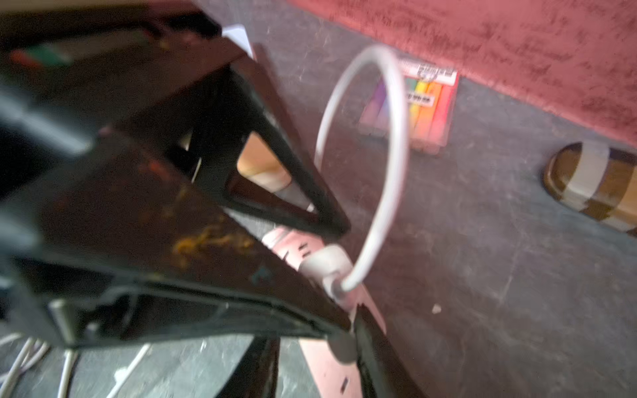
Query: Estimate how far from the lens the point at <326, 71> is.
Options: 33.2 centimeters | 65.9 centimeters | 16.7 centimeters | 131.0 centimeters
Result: 33.2 centimeters
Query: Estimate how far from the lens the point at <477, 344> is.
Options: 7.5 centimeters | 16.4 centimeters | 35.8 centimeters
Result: 16.4 centimeters
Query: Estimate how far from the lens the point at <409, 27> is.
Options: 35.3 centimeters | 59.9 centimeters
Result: 35.3 centimeters
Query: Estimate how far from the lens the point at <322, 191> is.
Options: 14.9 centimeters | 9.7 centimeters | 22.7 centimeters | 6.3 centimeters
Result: 9.7 centimeters
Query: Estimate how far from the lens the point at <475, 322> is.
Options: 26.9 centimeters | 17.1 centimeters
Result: 17.1 centimeters
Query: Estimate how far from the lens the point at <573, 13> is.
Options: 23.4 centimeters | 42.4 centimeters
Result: 23.4 centimeters
